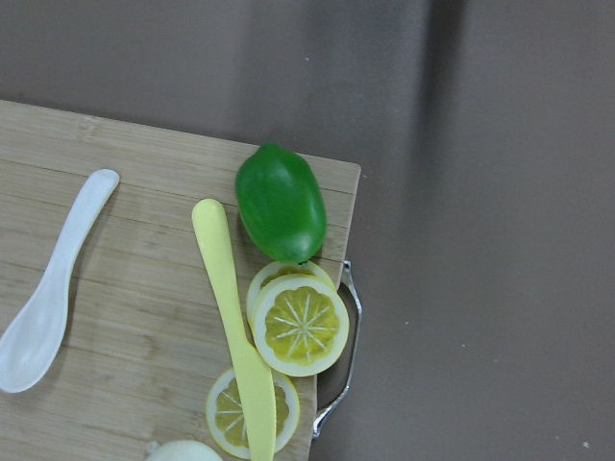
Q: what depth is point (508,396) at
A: About 29.0 cm from the camera.
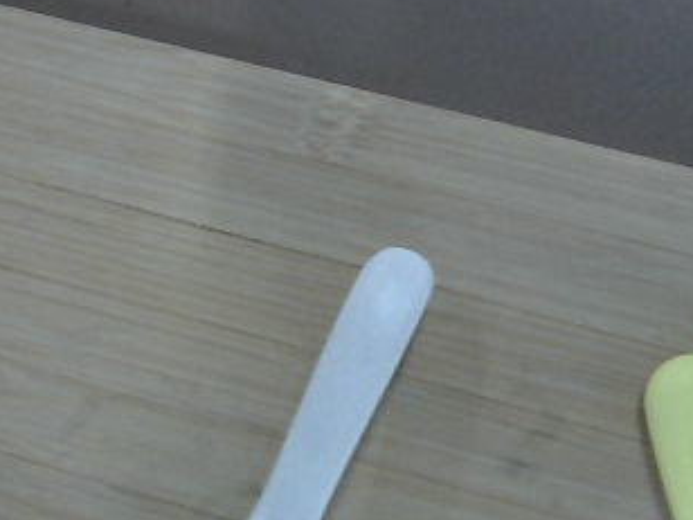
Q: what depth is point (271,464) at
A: About 25.7 cm from the camera.
